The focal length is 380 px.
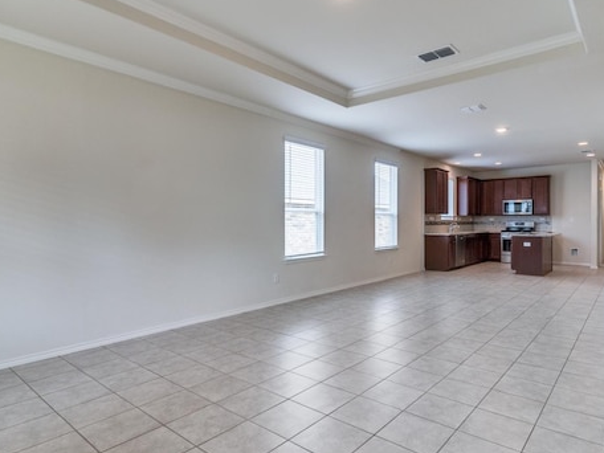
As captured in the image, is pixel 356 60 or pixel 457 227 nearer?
pixel 356 60

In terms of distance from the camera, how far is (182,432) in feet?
7.50

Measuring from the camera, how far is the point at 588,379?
274 centimetres

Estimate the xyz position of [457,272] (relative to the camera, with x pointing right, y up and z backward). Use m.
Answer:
(3.57, -1.04, -8.49)

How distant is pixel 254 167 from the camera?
5.15 m

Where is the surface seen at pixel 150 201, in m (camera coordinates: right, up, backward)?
(-1.57, 0.26, -4.16)

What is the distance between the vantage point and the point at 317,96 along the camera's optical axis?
4.61 metres

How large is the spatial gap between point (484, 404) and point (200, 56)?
3656 millimetres

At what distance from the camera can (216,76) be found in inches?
160

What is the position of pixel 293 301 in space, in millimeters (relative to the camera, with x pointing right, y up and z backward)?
(-106, -1093, -5664)

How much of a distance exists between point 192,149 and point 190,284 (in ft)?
5.10

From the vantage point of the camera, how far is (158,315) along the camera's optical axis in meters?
4.27

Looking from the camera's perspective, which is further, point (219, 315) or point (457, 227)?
point (457, 227)

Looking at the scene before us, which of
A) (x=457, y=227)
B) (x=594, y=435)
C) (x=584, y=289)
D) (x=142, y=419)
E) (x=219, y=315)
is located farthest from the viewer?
(x=457, y=227)

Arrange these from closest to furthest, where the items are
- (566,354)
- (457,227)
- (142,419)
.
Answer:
1. (142,419)
2. (566,354)
3. (457,227)

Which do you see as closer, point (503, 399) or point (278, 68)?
point (503, 399)

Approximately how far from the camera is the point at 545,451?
192 cm

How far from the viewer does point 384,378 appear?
9.57ft

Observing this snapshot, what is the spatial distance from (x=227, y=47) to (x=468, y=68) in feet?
8.08

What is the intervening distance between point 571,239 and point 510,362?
8246mm

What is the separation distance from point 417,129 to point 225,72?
11.3 ft

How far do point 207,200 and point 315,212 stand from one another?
6.51ft

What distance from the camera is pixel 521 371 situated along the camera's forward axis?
2933 mm
